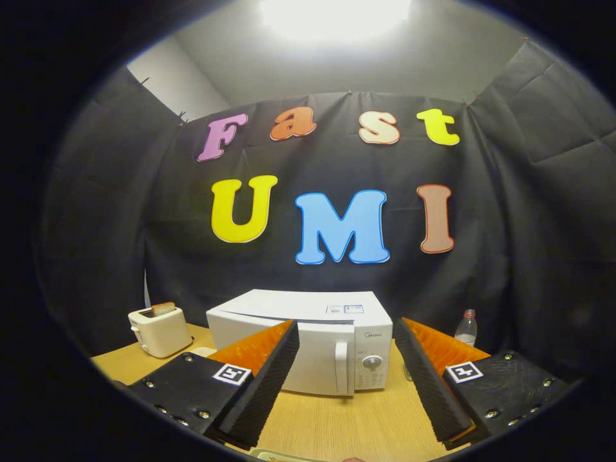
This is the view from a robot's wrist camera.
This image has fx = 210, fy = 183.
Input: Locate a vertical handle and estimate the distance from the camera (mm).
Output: (341, 367), 292 mm
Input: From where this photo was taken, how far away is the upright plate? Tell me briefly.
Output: I don't see any upright plate in this image.
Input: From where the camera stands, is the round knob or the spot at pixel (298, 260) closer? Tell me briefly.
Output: Pretty sure it's the round knob.
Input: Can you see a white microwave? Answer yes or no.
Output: yes
